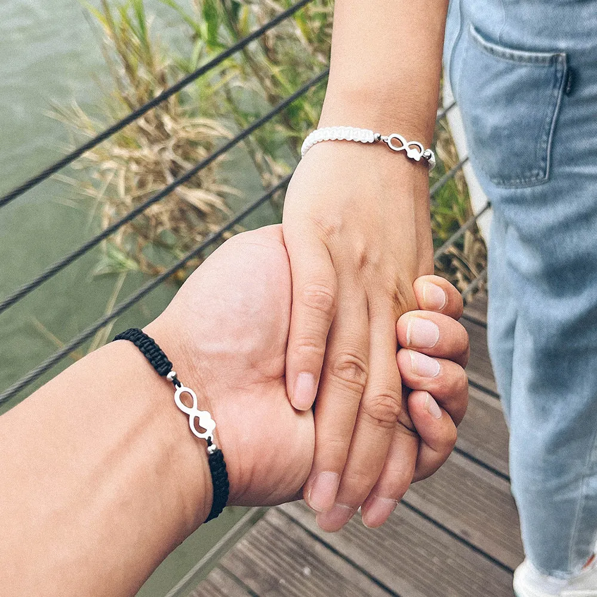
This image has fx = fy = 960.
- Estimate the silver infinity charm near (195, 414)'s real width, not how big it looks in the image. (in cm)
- Around 0.7 centimetres
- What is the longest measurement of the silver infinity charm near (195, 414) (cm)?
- Around 2.4 centimetres
